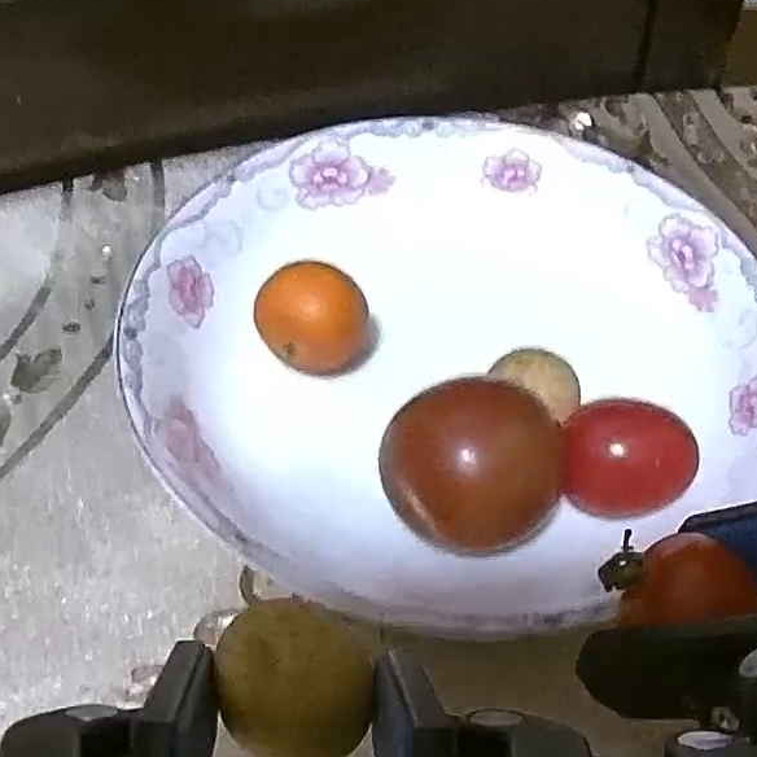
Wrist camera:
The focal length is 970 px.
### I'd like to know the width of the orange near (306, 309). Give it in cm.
3.0 cm

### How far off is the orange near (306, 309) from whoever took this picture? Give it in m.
0.247 m

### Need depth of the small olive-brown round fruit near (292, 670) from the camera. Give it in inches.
5.6 in

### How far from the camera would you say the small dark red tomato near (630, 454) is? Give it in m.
0.219 m

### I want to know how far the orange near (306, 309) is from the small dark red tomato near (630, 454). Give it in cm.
8.9 cm

